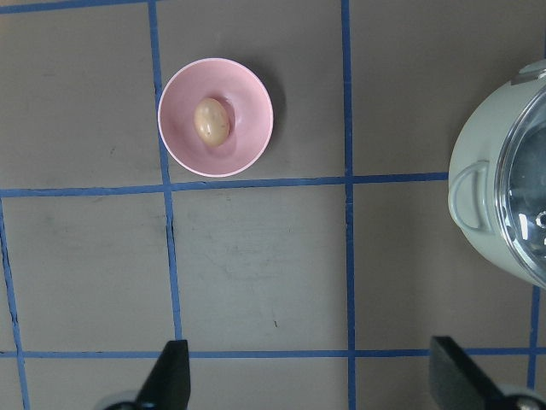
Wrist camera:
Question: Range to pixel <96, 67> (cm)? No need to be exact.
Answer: 51 cm

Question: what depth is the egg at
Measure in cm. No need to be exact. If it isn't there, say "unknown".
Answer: 47 cm

